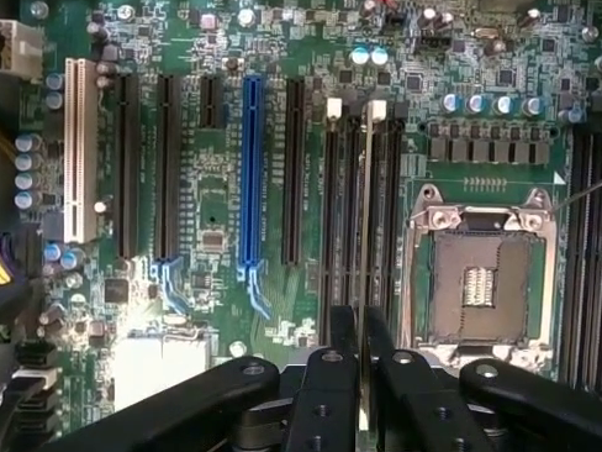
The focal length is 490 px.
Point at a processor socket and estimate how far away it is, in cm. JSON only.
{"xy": [484, 271], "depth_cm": 24.3}
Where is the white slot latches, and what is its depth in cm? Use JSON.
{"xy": [334, 108], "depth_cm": 22.0}
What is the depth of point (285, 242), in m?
0.233
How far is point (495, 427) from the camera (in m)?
0.095
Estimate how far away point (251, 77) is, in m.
0.227
